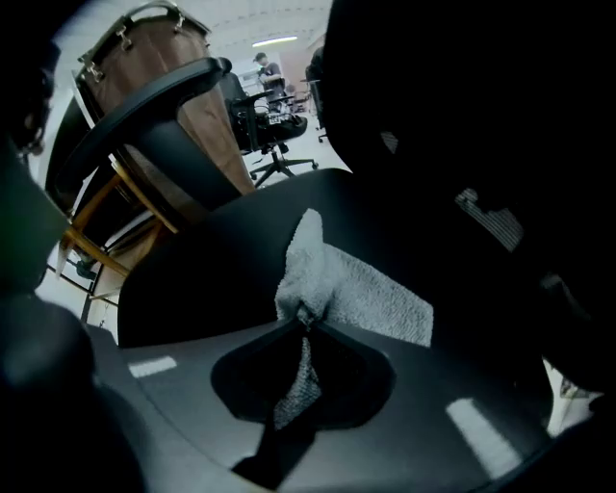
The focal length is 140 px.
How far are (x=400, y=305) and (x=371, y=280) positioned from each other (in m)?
0.038

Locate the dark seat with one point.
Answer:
(212, 260)

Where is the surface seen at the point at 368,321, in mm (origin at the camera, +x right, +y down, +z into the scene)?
(52, 66, 114)

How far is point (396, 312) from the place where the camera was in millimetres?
115

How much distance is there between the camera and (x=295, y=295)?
4.18 inches

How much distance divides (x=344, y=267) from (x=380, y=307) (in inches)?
1.97

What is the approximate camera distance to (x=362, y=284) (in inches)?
4.95

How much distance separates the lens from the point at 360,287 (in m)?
0.125

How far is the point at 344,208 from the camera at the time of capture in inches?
6.93

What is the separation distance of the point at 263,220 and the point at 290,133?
0.935 metres

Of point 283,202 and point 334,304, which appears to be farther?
point 283,202

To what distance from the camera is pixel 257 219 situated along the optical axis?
0.564ft

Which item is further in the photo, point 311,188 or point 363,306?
point 311,188

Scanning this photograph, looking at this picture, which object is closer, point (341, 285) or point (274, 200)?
point (341, 285)

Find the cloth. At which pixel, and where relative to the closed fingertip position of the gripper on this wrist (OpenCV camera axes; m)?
(358, 292), offset (0.051, -0.012, 0.017)

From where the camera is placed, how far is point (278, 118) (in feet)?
2.352

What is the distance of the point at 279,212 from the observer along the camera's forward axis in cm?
17.5

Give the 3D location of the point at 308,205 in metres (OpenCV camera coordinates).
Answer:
(-0.001, -0.050, 0.177)

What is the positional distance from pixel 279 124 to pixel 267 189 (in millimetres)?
872
